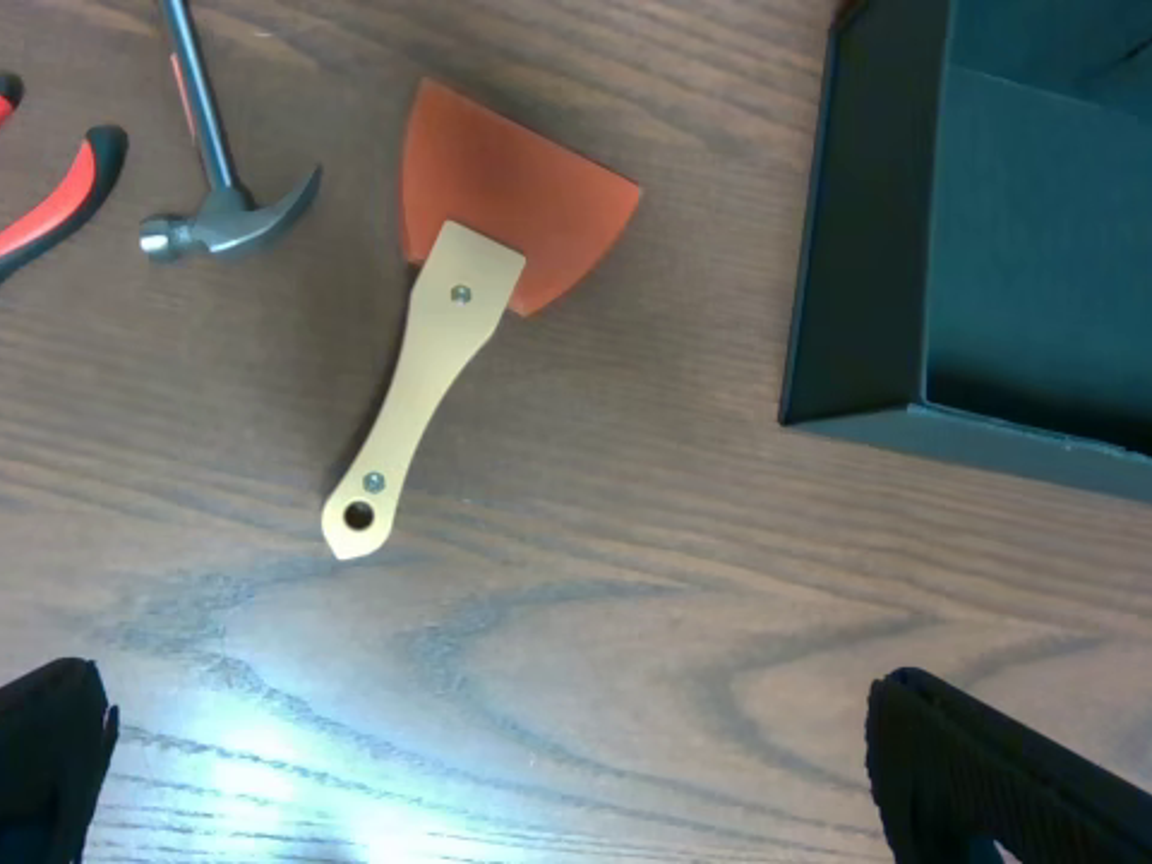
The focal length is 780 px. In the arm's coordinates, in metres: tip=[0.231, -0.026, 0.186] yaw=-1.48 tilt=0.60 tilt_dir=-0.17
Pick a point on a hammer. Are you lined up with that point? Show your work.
Hammer: pixel (231, 226)
Spot straight below the gripper: (396, 585)
Gap right in the picture ≈ -0.062 m
Gap up in the picture ≈ 0.128 m
Picture right, in the arm's axes = (cos(yaw), sin(yaw)) = (cos(-1.48), sin(-1.48)) = (0.091, -0.996)
Picture up, in the arm's axes = (-sin(yaw), cos(yaw)) = (0.996, 0.091)
Move = gap right × picture right + gap up × picture up = -0.062 × (0.091, -0.996) + 0.128 × (0.996, 0.091) = (0.122, 0.073) m
Goal = tip + move = (0.231, -0.026) + (0.122, 0.073) = (0.353, 0.047) m
Distance to move = √(0.122² + 0.073²) = 0.142 m
Lined up (within 0.02 m)? 0.142 ≥ 0.02, so no
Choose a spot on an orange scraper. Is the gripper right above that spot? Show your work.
Orange scraper: pixel (519, 212)
Spot straight below the gripper: (396, 585)
Gap right in the picture ≈ 0.044 m
Gap up in the picture ≈ 0.143 m
Picture right, in the arm's axes = (cos(yaw), sin(yaw)) = (cos(-1.48), sin(-1.48)) = (0.091, -0.996)
Picture up, in the arm's axes = (-sin(yaw), cos(yaw)) = (0.996, 0.091)
Move = gap right × picture right + gap up × picture up = 0.044 × (0.091, -0.996) + 0.143 × (0.996, 0.091) = (0.146, -0.031) m
Goal = tip + move = (0.231, -0.026) + (0.146, -0.031) = (0.377, -0.057) m
Distance to move = √(0.146² + (-0.031)²) = 0.149 m
Lined up (within 0.02 m)? 0.149 ≥ 0.02, so no
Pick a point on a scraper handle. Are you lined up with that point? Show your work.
Scraper handle: pixel (471, 272)
Spot straight below the gripper: (396, 585)
Gap right in the picture ≈ 0.024 m
Gap up in the picture ≈ 0.114 m
Picture right, in the arm's axes = (cos(yaw), sin(yaw)) = (cos(-1.48), sin(-1.48)) = (0.091, -0.996)
Picture up, in the arm's axes = (-sin(yaw), cos(yaw)) = (0.996, 0.091)
Move = gap right × picture right + gap up × picture up = 0.024 × (0.091, -0.996) + 0.114 × (0.996, 0.091) = (0.116, -0.014) m
Goal = tip + move = (0.231, -0.026) + (0.116, -0.014) = (0.347, -0.040) m
Distance to move = √(0.116² + (-0.014)²) = 0.117 m
Lined up (within 0.02 m)? 0.117 ≥ 0.02, so no
